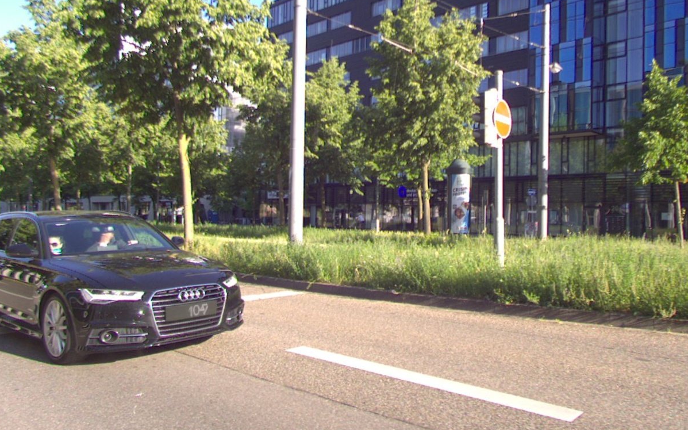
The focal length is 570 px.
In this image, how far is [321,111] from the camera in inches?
1197

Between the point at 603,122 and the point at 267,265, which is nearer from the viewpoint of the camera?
the point at 267,265

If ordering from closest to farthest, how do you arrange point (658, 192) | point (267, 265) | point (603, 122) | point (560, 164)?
point (267, 265) → point (658, 192) → point (603, 122) → point (560, 164)

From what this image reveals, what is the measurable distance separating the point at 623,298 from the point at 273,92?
24.8m

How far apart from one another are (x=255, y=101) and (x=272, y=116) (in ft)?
14.3

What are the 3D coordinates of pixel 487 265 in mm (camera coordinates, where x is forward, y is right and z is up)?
(8687, 2200, -756)

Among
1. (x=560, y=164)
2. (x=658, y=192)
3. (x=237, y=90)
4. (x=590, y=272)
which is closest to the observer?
(x=590, y=272)

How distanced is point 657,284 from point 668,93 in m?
12.2

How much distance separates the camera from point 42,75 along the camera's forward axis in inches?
867

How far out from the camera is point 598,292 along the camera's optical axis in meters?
7.52

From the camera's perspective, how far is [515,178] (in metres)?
48.5

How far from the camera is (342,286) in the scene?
32.2ft

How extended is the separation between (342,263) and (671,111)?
38.1 ft

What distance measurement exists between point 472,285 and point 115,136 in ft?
140

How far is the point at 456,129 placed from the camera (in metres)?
22.5

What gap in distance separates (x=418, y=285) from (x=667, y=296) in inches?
141

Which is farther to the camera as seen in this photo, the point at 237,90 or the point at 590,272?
the point at 237,90

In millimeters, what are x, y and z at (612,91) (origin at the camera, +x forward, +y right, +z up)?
(42992, 20619, 9231)

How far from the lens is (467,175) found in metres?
33.8

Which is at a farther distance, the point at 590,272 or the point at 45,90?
the point at 45,90

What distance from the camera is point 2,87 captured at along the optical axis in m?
22.8

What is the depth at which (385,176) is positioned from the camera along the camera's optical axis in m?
37.4

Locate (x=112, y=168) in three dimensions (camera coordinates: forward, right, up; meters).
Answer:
(47.41, -18.77, 3.67)
